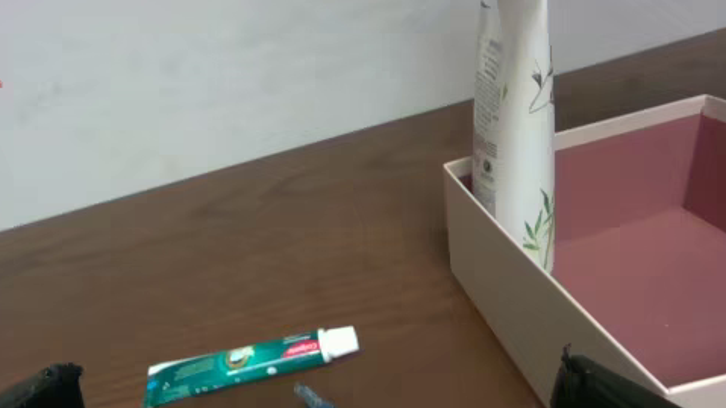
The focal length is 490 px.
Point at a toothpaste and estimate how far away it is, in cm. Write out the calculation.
Pixel: (191, 376)
Endpoints: (147, 388), (355, 334)
Apparent span = √((355 − 147)² + (388 − 334)²) = 215 px
Physical span ≈ 14.3 cm
Depth = focal length × physical span ÷ apparent span = 490 × 14.3 ÷ 215 = 32.6 cm
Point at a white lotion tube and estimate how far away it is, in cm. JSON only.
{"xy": [514, 67], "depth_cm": 23.5}
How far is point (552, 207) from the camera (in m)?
0.278
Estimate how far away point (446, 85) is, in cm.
63.0
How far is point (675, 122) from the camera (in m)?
0.333
